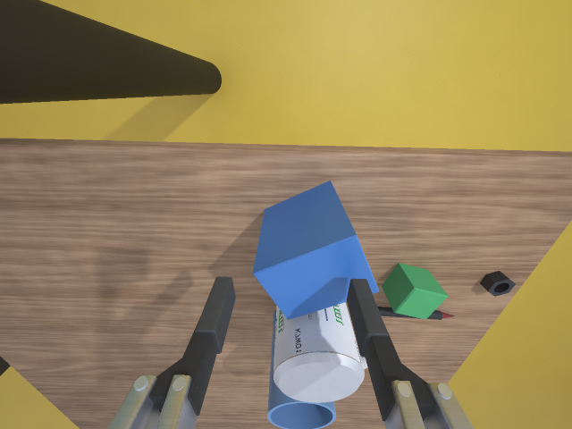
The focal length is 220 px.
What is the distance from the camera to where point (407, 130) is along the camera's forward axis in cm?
78.3

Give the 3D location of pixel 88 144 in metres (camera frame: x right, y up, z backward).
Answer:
(-0.183, 0.065, -0.205)

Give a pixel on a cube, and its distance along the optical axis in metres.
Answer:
(413, 291), 0.227 metres

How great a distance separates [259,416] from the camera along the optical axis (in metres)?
0.47

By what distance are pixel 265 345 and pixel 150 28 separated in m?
0.89

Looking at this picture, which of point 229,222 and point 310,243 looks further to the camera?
point 229,222

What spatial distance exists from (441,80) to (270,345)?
2.947 feet

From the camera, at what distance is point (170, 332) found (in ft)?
1.08

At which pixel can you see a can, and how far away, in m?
(317, 356), 0.144 m

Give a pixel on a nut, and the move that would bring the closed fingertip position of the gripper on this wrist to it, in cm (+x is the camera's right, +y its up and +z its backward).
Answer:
[495,280], offset (24.2, -3.0, -11.9)

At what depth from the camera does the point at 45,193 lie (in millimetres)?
220

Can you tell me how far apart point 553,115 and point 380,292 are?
1024 millimetres

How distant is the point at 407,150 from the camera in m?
0.21

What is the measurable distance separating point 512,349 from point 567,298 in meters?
0.49

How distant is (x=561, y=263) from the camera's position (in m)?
1.08

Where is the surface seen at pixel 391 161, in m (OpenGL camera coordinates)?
(0.096, 0.049, -0.202)

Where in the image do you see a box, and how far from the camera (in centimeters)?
[309,253], 13.7 centimeters

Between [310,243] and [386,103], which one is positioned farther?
[386,103]

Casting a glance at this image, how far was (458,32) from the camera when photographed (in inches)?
25.62

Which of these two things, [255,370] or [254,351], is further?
[255,370]

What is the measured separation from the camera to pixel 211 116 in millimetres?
766
